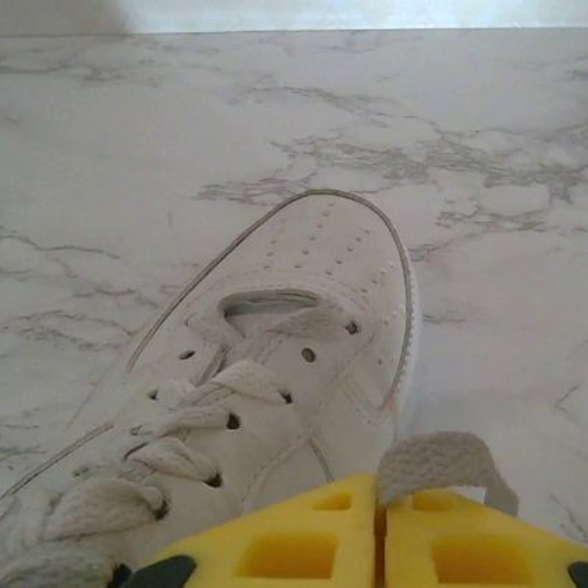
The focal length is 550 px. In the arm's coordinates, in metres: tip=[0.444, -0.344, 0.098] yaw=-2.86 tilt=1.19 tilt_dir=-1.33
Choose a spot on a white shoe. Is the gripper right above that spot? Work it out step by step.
White shoe: at (281, 350)
Spot straight below the gripper: (382, 504)
Gap right in the picture: about -0.022 m
Gap up in the picture: about 0.038 m
Picture right, in the arm's axes = (cos(yaw), sin(yaw)) = (cos(-2.86), sin(-2.86)) = (-0.961, -0.278)
Picture up, in the arm's axes = (-sin(yaw), cos(yaw)) = (0.278, -0.961)
Move = gap right * picture right + gap up * picture up = -0.022 * (-0.961, -0.278) + 0.038 * (0.278, -0.961) = (0.032, -0.030) m
Target = tip + move = (0.444, -0.344) + (0.032, -0.030) = (0.476, -0.374) m
Length of the move = sqrt(0.032^2 + (-0.030)^2) = 0.044 m
Lined up (within 0.02 m)? 0.044 >= 0.02, so no
